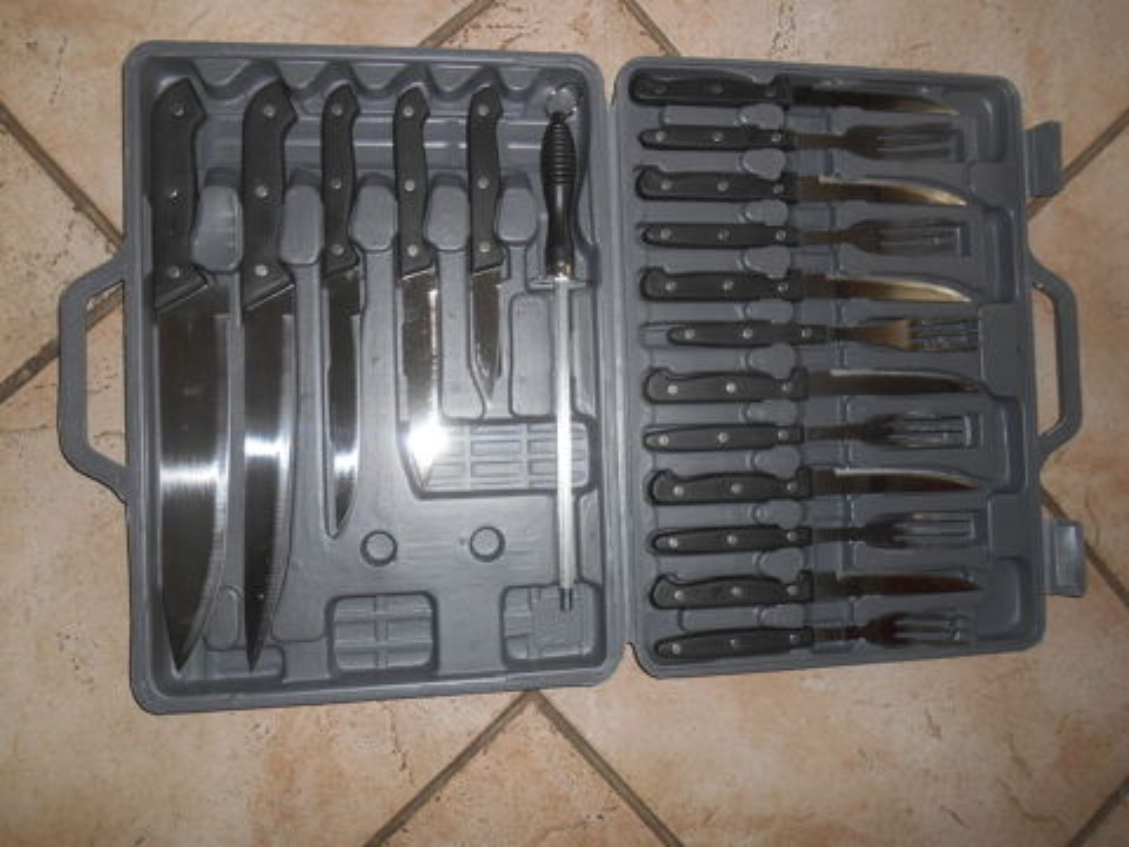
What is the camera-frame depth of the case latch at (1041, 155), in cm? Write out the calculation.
Edges: (1042, 122), (1045, 199)
Physical size across the line of sight ≈ 5.1 cm
Apparent size = √((1045 − 1042)² + (199 − 122)²) = 77 px
Focal length ≈ 850 px
Depth = focal length × physical size / apparent size = 850 × 5.1 / 77 = 56.3 cm
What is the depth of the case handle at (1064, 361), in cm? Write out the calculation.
Edges: (1034, 255), (1043, 465)
Physical size across the line of sight ≈ 13.7 cm
Apparent size = √((1043 − 1034)² + (465 − 255)²) = 210 px
Depth = focal length × physical size / apparent size = 850 × 13.7 / 210 = 55.5 cm
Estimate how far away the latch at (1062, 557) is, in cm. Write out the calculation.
Edges: (1062, 519), (1068, 597)
Physical size across the line of sight ≈ 5.1 cm
Apparent size = √((1068 − 1062)² + (597 − 519)²) = 78 px
Depth = focal length × physical size / apparent size = 850 × 5.1 / 78 = 55.6 cm
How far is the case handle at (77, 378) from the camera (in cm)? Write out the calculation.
Edges: (120, 252), (125, 503)
Physical size across the line of sight ≈ 13.8 cm
Apparent size = √((125 − 120)² + (503 − 252)²) = 251 px
Depth = focal length × physical size / apparent size = 850 × 13.8 / 251 = 46.7 cm
